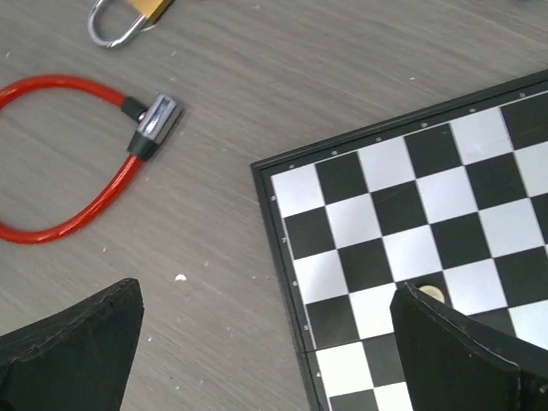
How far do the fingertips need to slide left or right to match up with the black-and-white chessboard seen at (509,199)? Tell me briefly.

My estimate is 6.8 inches right.

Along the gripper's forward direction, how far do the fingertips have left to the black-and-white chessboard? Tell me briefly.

About 5.5 inches along the axis.

